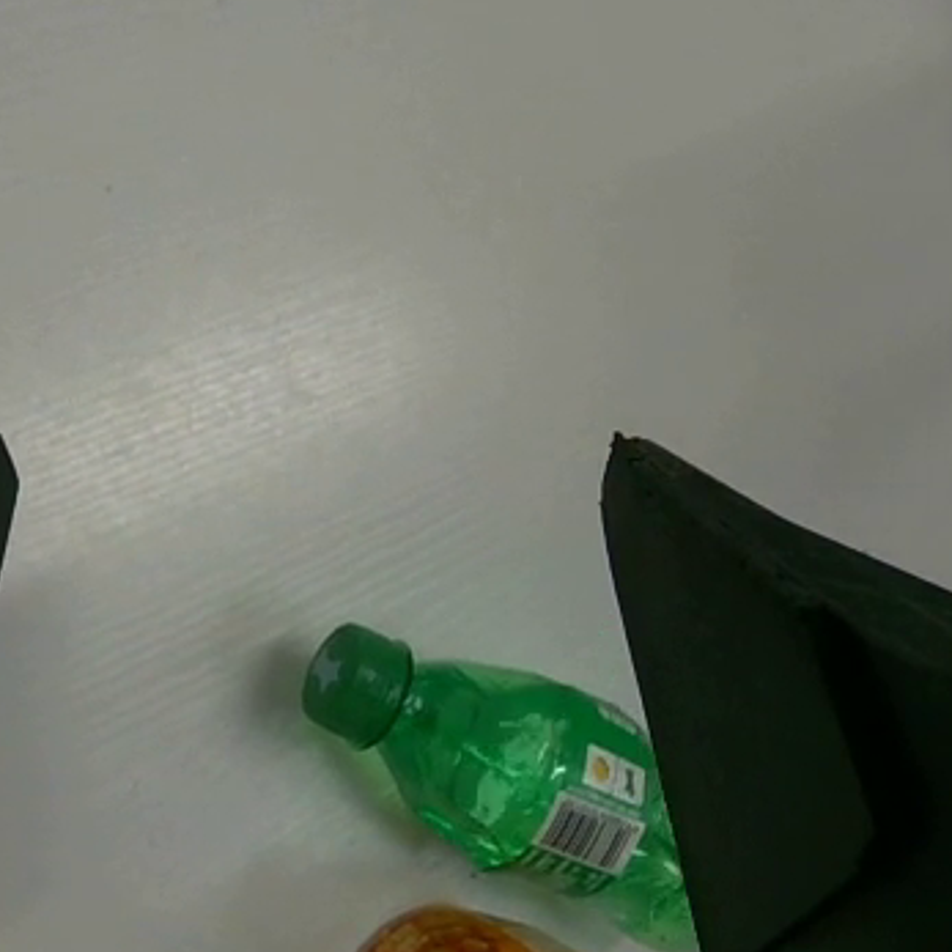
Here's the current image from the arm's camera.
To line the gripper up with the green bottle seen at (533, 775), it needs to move 58 mm right.
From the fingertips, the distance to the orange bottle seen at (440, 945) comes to 225 mm.
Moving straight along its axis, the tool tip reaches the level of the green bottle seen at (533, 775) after 13 mm.
